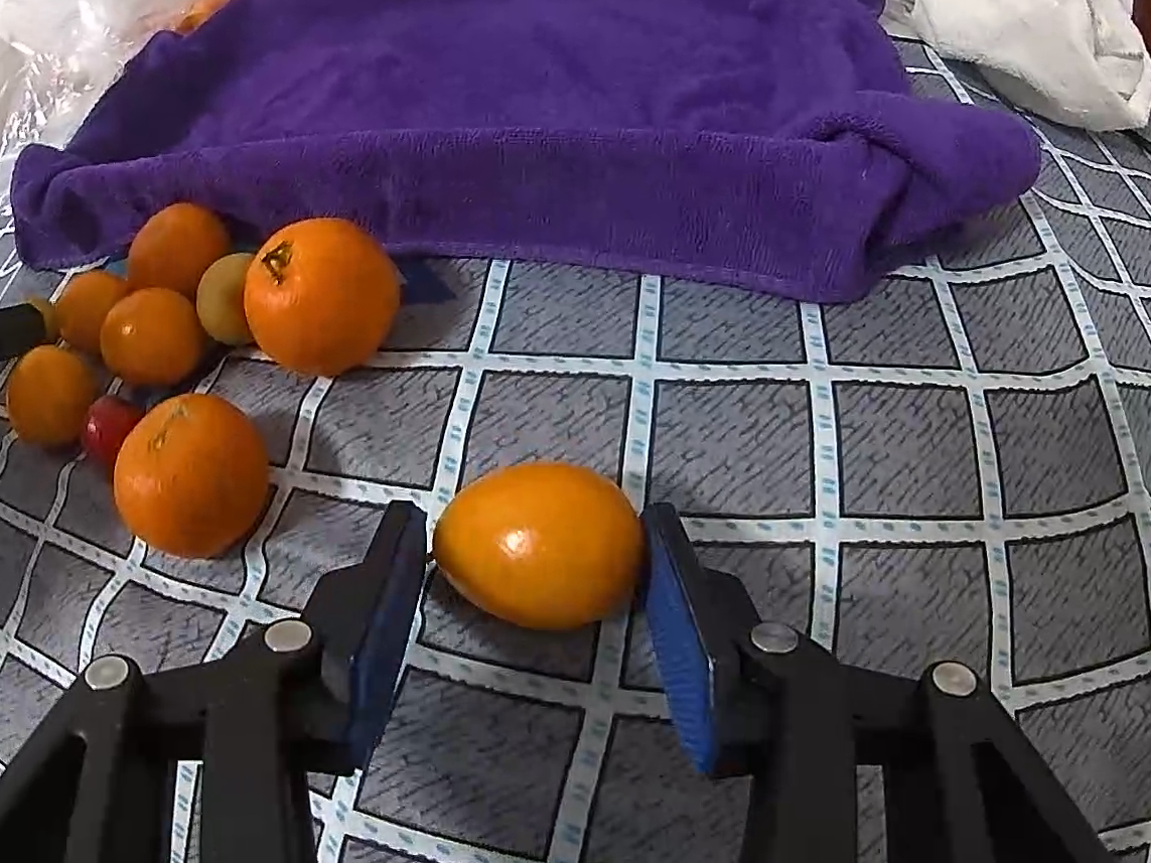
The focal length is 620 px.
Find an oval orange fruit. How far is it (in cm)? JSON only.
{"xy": [318, 288], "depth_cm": 14.3}
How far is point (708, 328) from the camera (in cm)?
15.2
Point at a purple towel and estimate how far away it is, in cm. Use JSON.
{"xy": [649, 102], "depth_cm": 21.0}
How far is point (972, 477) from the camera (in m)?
0.11
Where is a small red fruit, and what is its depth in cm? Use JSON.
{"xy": [112, 420], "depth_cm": 14.8}
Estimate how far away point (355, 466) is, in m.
0.14
